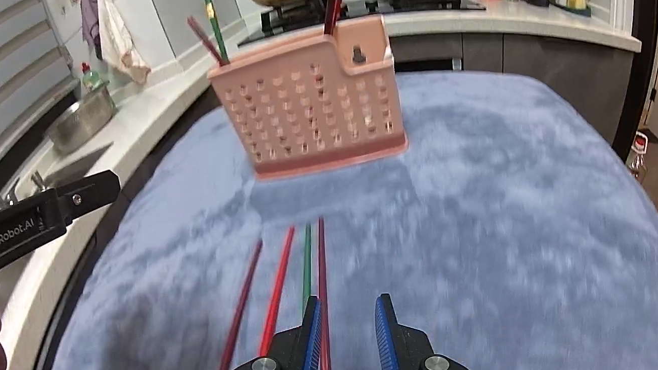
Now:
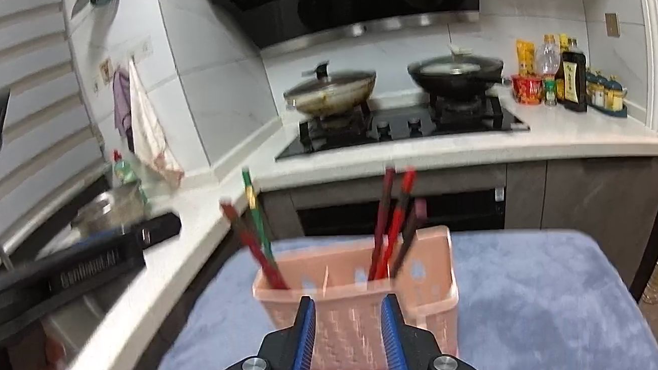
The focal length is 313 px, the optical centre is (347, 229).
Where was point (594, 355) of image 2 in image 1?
[550, 148]
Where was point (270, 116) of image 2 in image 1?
[233, 17]
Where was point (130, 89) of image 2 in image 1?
[98, 1]
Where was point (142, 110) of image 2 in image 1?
[110, 16]
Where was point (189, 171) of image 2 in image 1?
[155, 67]
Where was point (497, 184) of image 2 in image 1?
[453, 55]
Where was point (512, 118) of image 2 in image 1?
[470, 3]
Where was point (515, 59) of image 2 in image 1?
out of view
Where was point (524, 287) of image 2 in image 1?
[472, 101]
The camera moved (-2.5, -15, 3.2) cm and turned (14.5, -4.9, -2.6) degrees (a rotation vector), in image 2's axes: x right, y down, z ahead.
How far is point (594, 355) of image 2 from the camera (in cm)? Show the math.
In image 1: (550, 148)
Lens distortion: too large to triangulate
Estimated depth ≈ 24.7 cm
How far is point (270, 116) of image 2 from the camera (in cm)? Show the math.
In image 1: (233, 17)
Lens distortion: too large to triangulate
Estimated depth ≈ 126.7 cm
